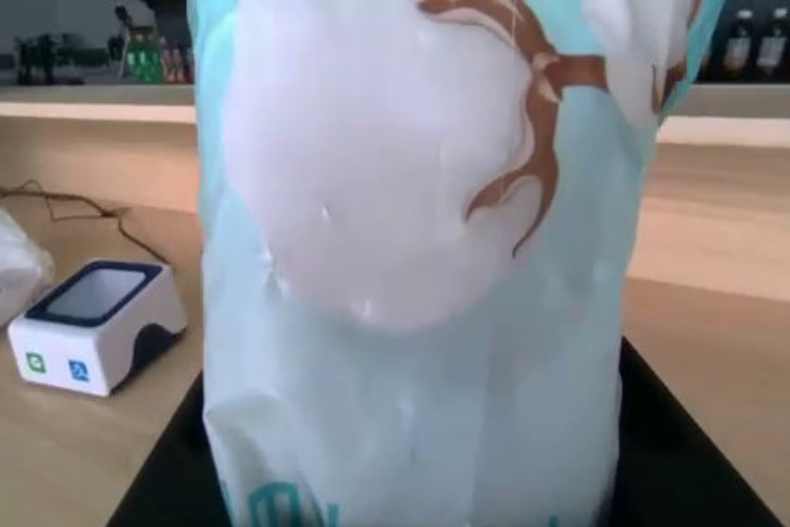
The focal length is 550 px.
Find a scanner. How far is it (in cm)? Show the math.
Pixel: (97, 326)
Edge pixels: (29, 382), (171, 273)
Apparent span = √((171 − 29)² + (382 − 273)²) = 179 px
Real span ≈ 14.0 cm
Depth = focal length × real span ÷ apparent span = 550 × 14.0 ÷ 179 = 43.0 cm
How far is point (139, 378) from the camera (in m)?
0.448
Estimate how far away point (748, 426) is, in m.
0.356
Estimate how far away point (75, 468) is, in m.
0.367
